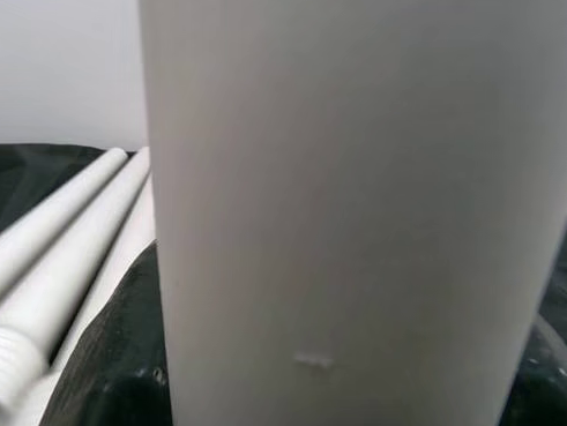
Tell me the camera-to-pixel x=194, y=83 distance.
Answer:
about 5.0 cm
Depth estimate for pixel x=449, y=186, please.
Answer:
about 5.1 cm
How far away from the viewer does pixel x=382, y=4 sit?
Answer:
about 4.4 cm
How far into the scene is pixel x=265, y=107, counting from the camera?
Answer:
about 4.8 cm
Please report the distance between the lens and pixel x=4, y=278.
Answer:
about 24.1 cm
